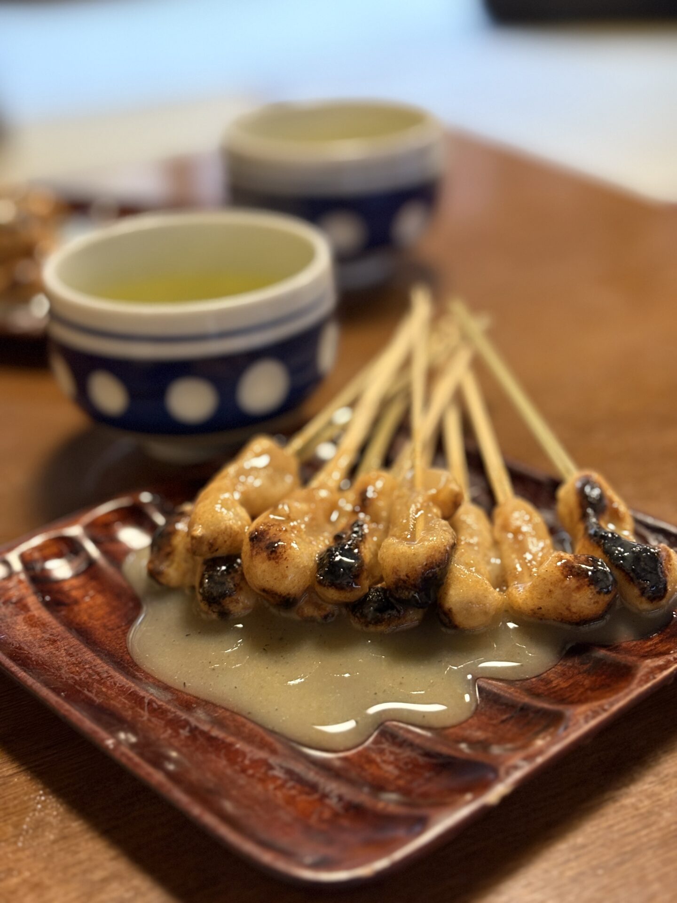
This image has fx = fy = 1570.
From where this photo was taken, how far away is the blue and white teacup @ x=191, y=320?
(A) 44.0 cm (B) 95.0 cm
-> (A) 44.0 cm
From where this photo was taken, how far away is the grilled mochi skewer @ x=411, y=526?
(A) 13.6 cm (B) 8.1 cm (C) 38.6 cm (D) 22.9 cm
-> (C) 38.6 cm
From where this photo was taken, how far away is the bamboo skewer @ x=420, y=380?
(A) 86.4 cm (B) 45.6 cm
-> (B) 45.6 cm
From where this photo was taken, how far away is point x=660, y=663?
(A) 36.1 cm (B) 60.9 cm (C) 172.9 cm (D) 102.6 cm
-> (A) 36.1 cm
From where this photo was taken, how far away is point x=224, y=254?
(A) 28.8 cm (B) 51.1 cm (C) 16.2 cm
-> (B) 51.1 cm
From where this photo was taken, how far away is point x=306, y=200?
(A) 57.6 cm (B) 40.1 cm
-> (A) 57.6 cm
